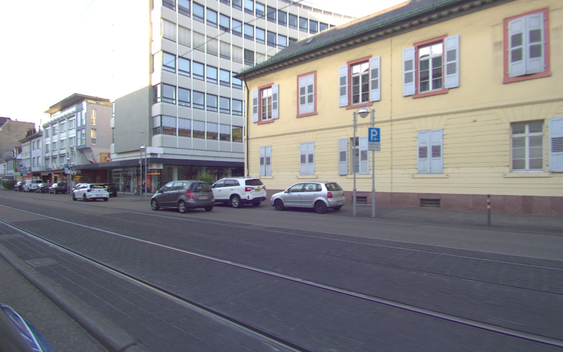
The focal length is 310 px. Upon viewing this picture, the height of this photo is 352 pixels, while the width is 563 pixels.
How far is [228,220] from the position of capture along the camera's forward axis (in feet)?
39.9

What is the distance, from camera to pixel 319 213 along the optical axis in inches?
553

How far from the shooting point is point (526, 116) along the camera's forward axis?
41.0 feet

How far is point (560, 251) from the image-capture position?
6.55m

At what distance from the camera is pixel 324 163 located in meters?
18.3

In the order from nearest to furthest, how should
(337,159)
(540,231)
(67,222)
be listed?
(540,231) < (67,222) < (337,159)

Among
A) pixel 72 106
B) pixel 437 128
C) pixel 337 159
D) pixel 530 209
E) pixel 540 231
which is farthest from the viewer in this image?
pixel 72 106

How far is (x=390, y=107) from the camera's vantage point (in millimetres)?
15893

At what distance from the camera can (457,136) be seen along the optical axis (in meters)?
14.0

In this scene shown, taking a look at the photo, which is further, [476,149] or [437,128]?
[437,128]

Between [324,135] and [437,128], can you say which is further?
[324,135]

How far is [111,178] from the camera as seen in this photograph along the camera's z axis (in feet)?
126

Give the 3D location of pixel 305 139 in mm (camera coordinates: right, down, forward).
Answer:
(1465, -2233, 19236)

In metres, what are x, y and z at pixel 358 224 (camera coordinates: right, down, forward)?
(2.73, 1.65, 10.98)

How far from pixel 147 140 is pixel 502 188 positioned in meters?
30.2

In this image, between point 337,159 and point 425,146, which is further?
point 337,159

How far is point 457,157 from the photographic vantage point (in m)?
14.0

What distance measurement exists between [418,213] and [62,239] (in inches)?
506

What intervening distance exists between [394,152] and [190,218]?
10.4 meters

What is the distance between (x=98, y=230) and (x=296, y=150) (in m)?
12.7

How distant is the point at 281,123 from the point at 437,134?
946cm

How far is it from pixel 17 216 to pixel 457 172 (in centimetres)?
1907

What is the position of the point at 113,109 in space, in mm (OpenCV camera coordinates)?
(-21394, -8261, 38564)
